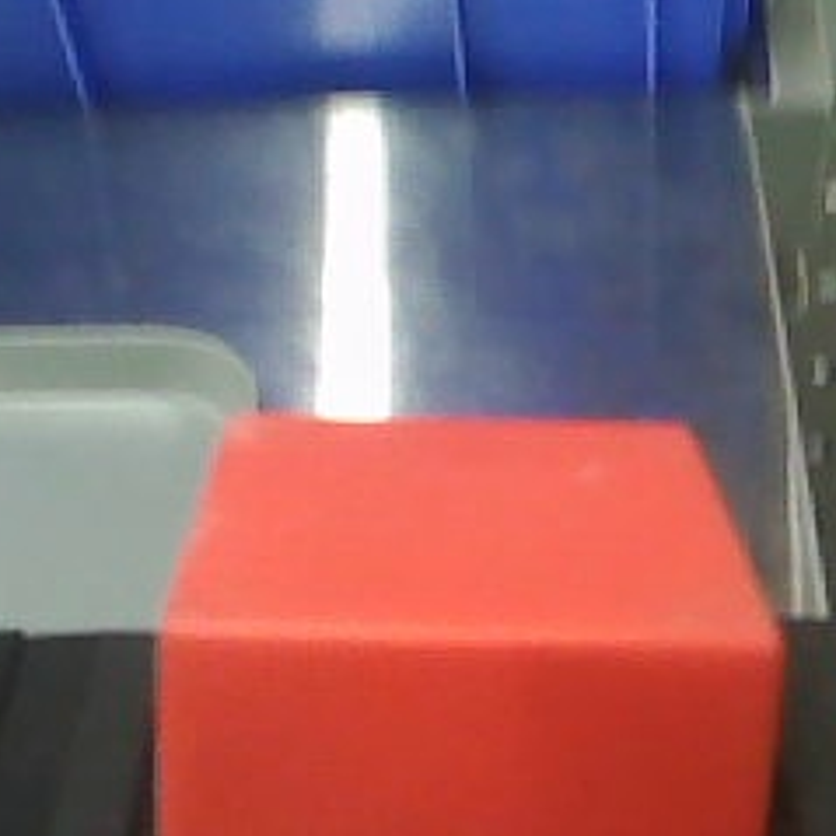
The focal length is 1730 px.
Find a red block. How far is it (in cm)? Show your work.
Location: (473, 648)
Edge pixels: (159, 776), (767, 794)
Span in the image = √((767 − 159)² + (794 − 776)²) = 608 px
Real span ≈ 3.1 cm
Distance from the camera = focal length × real span ÷ span in the image = 1730 × 3.1 ÷ 608 = 8.8 cm
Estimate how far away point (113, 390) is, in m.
0.457
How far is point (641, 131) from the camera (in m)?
0.551
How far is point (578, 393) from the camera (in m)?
0.456
